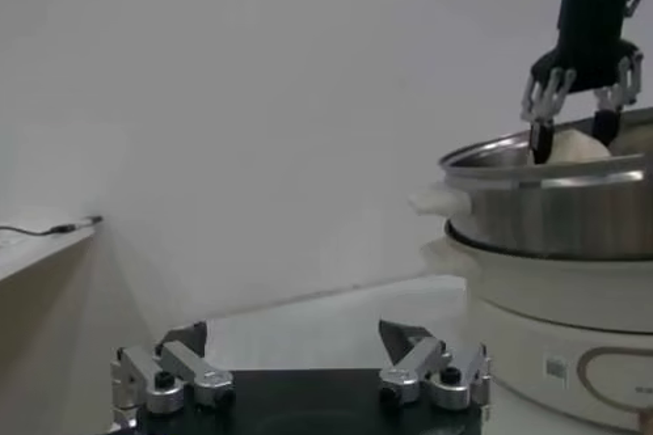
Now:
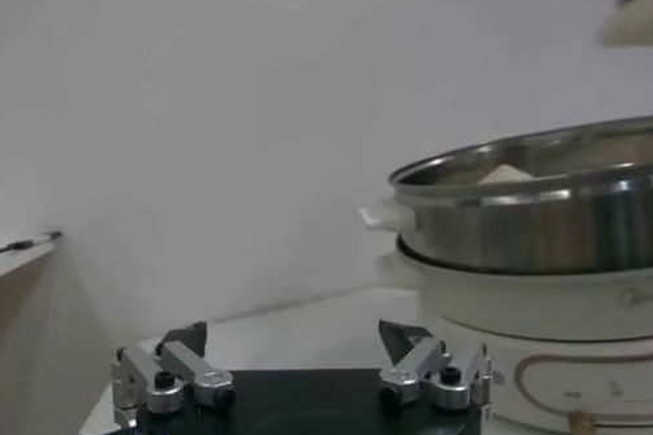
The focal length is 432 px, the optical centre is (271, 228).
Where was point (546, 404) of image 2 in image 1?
[612, 399]
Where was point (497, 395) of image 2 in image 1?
[559, 390]
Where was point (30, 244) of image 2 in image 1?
[72, 228]
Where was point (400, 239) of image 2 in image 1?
[449, 224]
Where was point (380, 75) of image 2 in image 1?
[426, 59]
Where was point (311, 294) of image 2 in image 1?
[348, 283]
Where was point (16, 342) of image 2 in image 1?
[57, 324]
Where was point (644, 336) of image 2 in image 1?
out of view
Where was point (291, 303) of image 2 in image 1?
[328, 292]
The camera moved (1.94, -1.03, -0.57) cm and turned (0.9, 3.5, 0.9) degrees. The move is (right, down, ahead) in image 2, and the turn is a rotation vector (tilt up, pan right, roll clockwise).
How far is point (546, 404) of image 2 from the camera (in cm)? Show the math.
Match in image 1: (612, 399)
Lens distortion: small
Without the rotation = (612, 399) rotated by (-0.9, -3.5, -0.9) degrees = (576, 394)
Disparity in x = 576 - 546 = 30 px
Pixels from centre = 576 - 271 = 305 px
Depth = (focal length × move right - pixels from centre × move ahead) / disparity = (432 × 1.94 - 305 × (-0.57)) / 30 = (838.08 - (-173.85)) / 30 = 1011.93 / 30 = 33.7 cm
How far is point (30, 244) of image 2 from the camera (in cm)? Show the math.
Match in image 1: (72, 228)
Lens distortion: small
Without the rotation = (72, 228) rotated by (-0.9, -3.5, -0.9) degrees = (39, 238)
Disparity in x = 39 - 30 = 9 px, too small to triangulate
Estimated depth ≈ 69.9 cm
